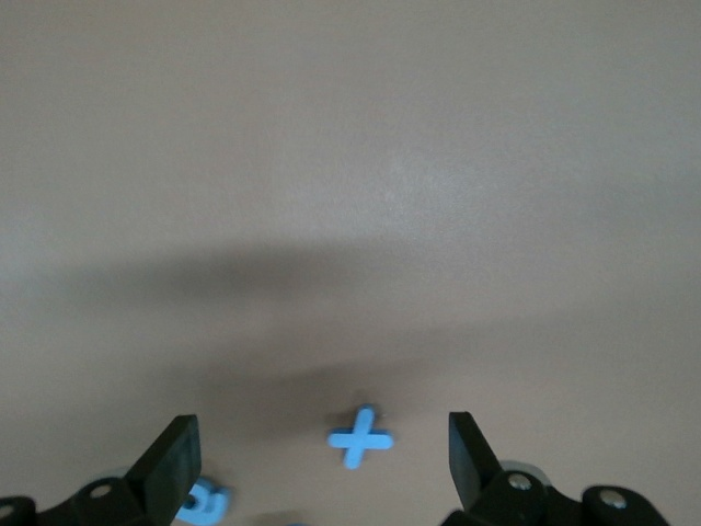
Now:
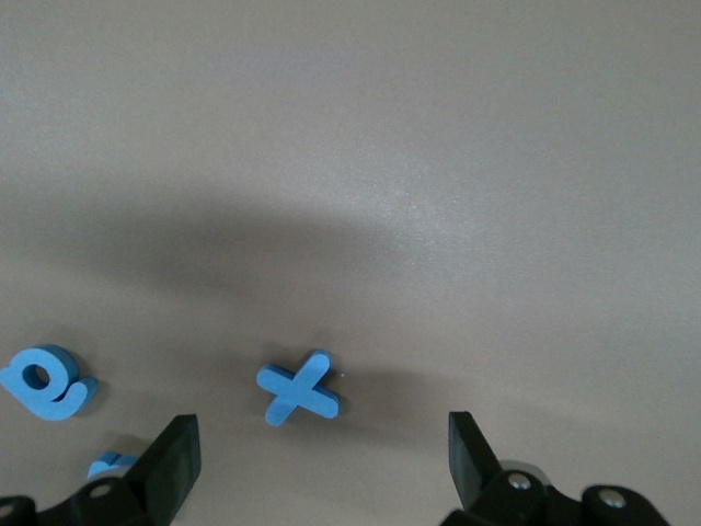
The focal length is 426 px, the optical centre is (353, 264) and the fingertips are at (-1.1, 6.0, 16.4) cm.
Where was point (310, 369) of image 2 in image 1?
[361, 420]
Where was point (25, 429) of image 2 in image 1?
out of view
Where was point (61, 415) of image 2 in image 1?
[215, 519]
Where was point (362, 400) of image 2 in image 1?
[404, 426]
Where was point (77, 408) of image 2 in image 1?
[222, 511]
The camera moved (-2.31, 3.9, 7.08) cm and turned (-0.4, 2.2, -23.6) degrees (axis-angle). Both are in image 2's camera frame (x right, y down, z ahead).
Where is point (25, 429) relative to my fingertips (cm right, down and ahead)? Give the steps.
In image 1: out of view, so can't triangulate
Depth ≈ 17.9 cm
Right of the camera = (x − centre x) × depth / focal length = (25 − 353) × 17.9 / 426 = -13.8 cm
Down from the camera = (y − centre y) × depth / focal length = (429 − 264) × 17.9 / 426 = 6.9 cm
Offset = (right, down, depth) − fingertips = (-13.8, 6.9, 17.9) − (-1.1, 6.0, 16.4) = (-12.7, 0.9, 1.5) cm
Would the fingertips close on that exact spot? no
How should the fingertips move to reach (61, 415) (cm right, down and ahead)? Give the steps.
In image 1: (215, 519)
Lens distortion: small
Corrected for the turn = (215, 519) rotated by (0.4, -2.2, 23.6) degrees = (106, 439)
Shift in x = 106 − 61 = 45 px
Pixels from centre = 106 − 353 = -247 px
Depth = (focal length × move right − pixels from centre × move ahead) / shift = (426 × (-2.31) − (-247) × 7.08) / 45 = (-984.06 − (-1748.76)) / 45 = 764.7 / 45 = 17.0 cm
Right of the camera ≈ -11.8 cm
Down from the camera ≈ 6.1 cm
Offset = (right, down, depth) − fingertips = (-11.8, 6.1, 17.0) − (-1.1, 6.0, 16.4) = (-10.7, 0.1, 0.6) cm
Would the fingertips close on that exact spot? no
